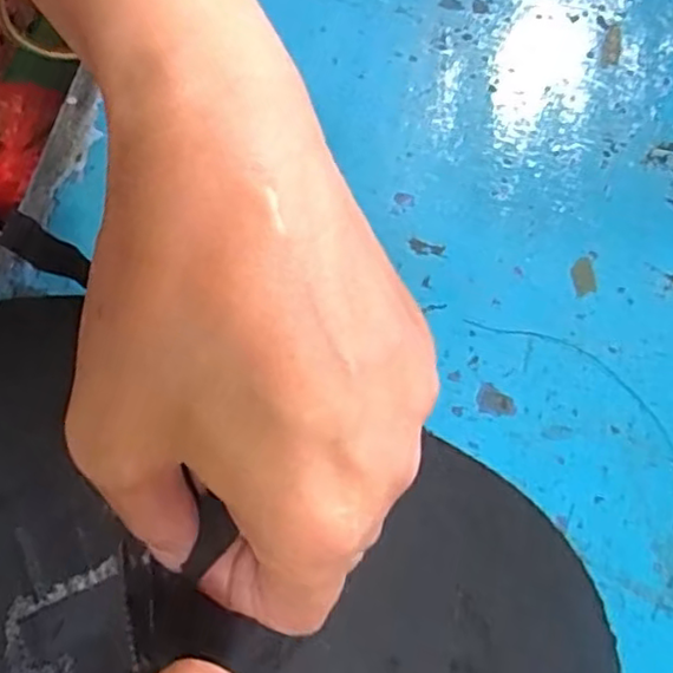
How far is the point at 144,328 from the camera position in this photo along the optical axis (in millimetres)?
139

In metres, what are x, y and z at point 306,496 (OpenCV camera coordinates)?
(-0.007, 0.030, 0.154)

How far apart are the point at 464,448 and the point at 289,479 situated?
9.7 centimetres

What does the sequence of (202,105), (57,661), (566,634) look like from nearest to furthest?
(202,105) < (57,661) < (566,634)

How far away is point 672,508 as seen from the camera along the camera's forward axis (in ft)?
0.797

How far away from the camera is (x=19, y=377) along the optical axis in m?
0.217

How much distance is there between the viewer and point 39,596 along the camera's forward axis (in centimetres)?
20.4

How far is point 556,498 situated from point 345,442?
106mm

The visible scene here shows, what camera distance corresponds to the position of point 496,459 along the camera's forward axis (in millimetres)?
237

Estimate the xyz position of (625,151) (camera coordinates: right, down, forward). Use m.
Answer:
(0.103, -0.069, 0.274)

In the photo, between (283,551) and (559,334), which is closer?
(283,551)

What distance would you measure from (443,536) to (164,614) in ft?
0.260

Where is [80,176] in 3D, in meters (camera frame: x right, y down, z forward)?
(-0.088, -0.055, 0.240)

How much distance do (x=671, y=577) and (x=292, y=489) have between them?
0.137 meters

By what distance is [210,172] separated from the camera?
0.431 ft

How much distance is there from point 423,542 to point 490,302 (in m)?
0.078

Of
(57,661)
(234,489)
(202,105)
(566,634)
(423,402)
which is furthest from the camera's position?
(566,634)

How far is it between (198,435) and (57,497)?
0.084 meters

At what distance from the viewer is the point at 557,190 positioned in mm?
265

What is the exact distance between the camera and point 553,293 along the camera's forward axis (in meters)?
0.256

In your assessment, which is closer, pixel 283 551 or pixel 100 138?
pixel 283 551

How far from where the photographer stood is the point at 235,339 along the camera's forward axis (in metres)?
0.139

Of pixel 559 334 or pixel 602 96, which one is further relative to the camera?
pixel 602 96
